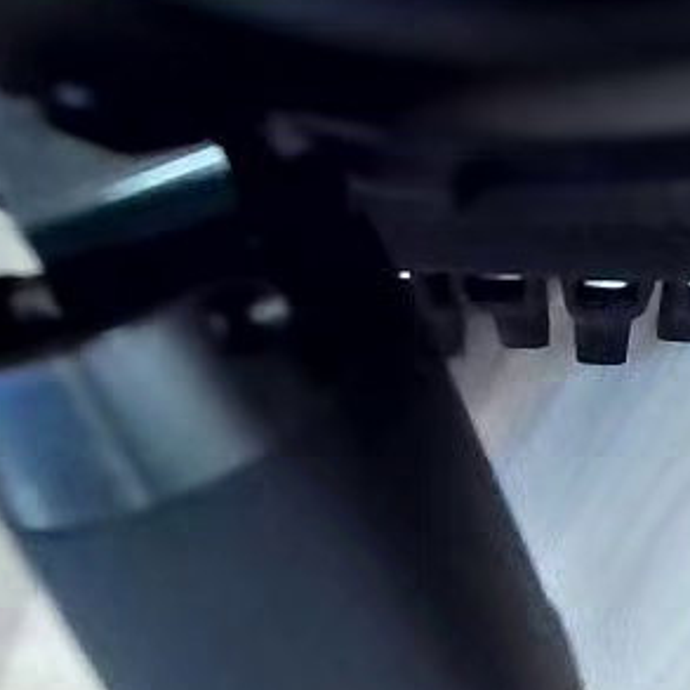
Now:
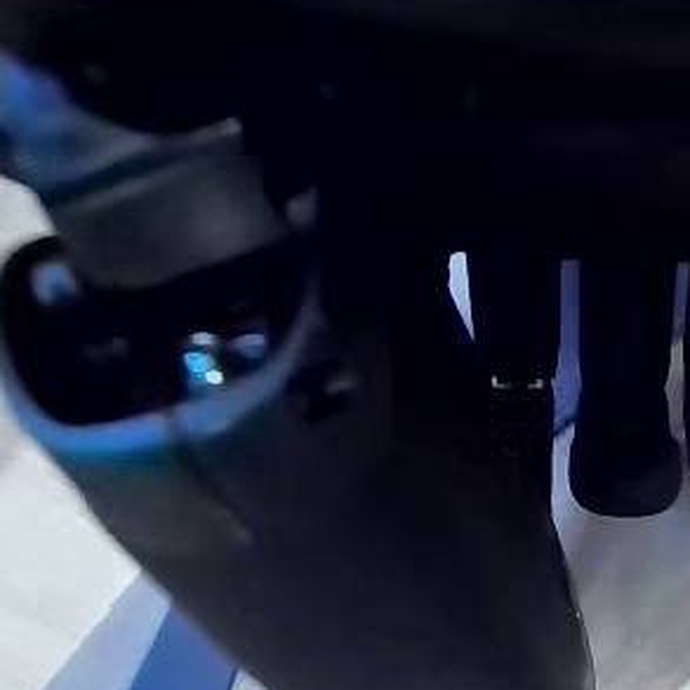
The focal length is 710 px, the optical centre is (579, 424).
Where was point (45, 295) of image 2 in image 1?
on the gripper
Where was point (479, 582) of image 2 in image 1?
on the gripper
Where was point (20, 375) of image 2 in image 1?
on the gripper
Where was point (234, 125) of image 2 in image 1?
on the gripper
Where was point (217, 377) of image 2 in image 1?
moved
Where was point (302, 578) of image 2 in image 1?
on the gripper
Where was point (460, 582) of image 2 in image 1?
on the gripper
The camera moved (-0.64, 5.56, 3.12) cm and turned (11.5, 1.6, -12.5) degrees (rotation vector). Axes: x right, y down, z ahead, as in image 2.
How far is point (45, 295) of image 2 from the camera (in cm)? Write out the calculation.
Same point in image 1: it moves with the camera, so can't triangulate
Depth ≈ 5.1 cm
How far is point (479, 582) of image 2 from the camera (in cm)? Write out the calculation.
Same point in image 1: it moves with the camera, so can't triangulate
Depth ≈ 6.9 cm
